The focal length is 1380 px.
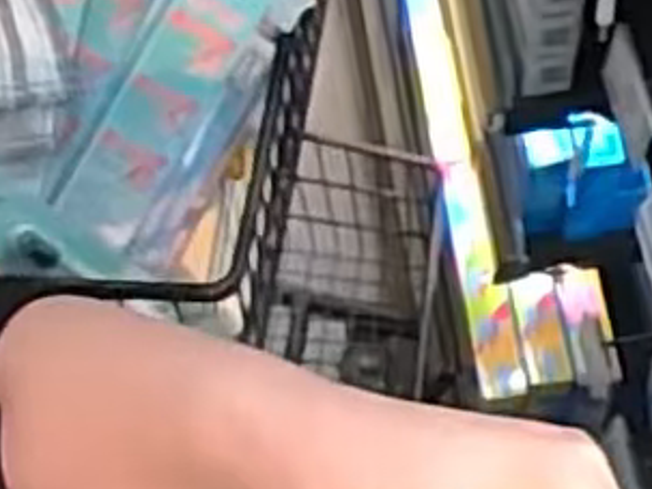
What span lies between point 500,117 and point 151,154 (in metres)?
0.330

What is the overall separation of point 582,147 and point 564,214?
0.150 meters

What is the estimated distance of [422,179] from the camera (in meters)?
1.351

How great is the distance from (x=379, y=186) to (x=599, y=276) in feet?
0.844

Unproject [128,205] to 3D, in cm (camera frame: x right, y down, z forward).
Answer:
(-10.4, -2.1, 75.3)

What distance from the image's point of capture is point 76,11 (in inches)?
30.24

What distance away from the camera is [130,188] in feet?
2.462

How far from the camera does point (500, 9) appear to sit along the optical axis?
3.244ft

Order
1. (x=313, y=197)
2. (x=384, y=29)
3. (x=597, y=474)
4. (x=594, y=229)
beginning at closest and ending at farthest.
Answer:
(x=597, y=474), (x=594, y=229), (x=313, y=197), (x=384, y=29)

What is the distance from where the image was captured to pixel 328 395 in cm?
37.2

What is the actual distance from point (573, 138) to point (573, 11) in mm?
199

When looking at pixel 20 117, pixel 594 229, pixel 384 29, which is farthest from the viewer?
pixel 384 29

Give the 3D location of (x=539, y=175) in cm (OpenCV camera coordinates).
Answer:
(18.4, -6.0, 118.0)

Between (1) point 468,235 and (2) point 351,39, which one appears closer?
(1) point 468,235

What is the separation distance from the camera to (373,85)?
1612 mm

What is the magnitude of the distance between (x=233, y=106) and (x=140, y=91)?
5.9cm

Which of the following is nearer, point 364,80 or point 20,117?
point 20,117

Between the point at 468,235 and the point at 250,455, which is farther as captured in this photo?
the point at 468,235

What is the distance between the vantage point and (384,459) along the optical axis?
1.153 ft

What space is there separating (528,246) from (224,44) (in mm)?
525

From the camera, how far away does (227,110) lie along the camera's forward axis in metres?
0.774

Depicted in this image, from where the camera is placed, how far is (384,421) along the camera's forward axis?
0.361 m

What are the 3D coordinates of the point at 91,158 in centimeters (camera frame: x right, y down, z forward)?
(-12.2, -4.5, 74.7)
